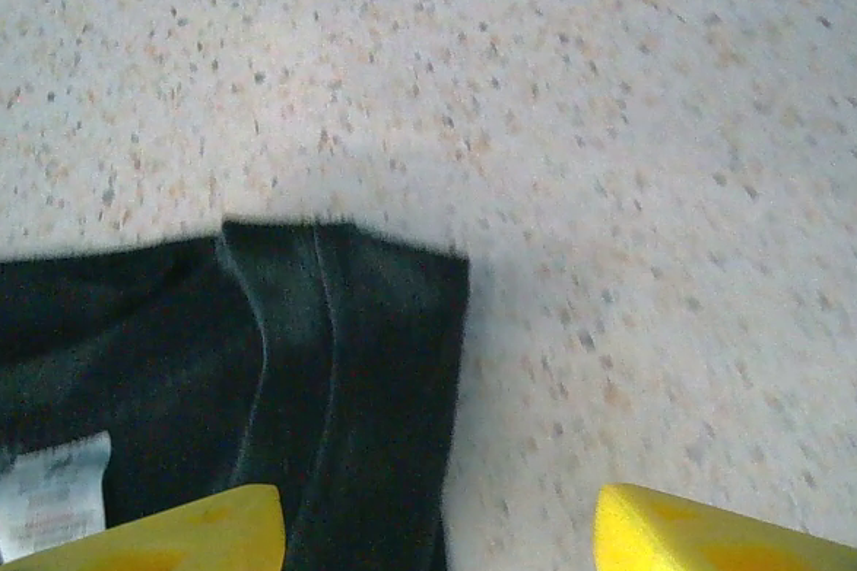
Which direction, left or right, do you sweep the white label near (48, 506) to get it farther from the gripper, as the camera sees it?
left
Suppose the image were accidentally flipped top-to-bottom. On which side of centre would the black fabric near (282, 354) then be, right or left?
left
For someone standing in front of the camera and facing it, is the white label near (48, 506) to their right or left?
right
